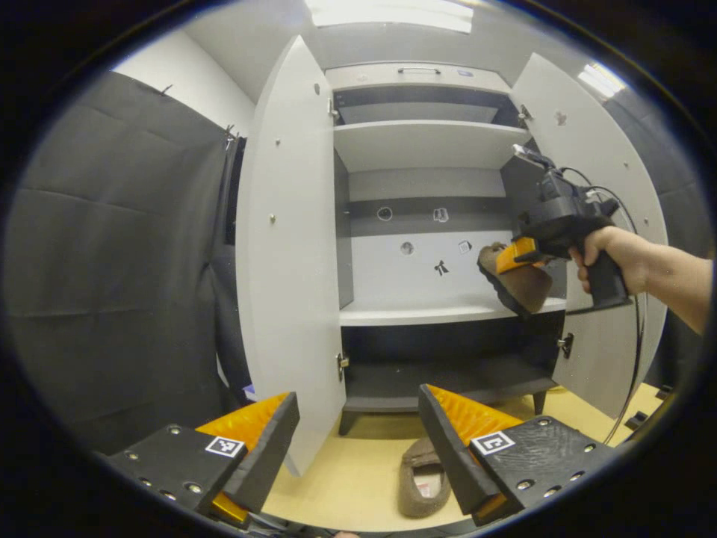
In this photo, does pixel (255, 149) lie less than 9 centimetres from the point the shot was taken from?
no

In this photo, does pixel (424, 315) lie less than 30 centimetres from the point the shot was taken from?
no

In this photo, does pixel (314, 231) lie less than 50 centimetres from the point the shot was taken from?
yes

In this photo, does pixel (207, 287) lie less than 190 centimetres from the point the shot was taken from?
yes

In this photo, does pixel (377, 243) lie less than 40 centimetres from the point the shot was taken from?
no

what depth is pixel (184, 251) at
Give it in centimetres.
82.4 centimetres

